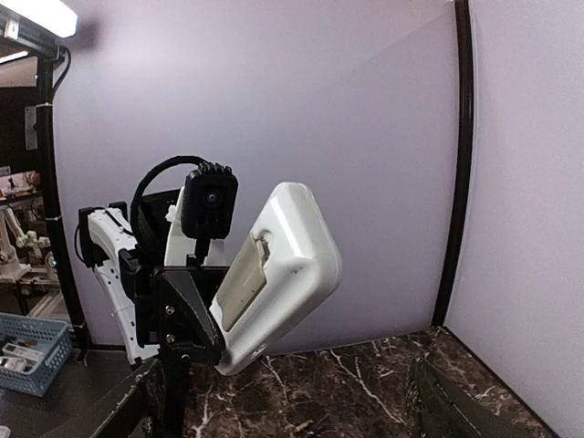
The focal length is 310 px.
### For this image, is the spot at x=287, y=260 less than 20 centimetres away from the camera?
yes

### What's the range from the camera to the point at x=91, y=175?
about 58.6 centimetres

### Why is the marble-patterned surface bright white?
It isn't white, it's dark brown with pale veins.

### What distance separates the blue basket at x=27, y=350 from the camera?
about 57.9 centimetres

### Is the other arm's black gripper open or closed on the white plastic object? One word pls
Closed

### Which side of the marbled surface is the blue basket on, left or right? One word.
Left

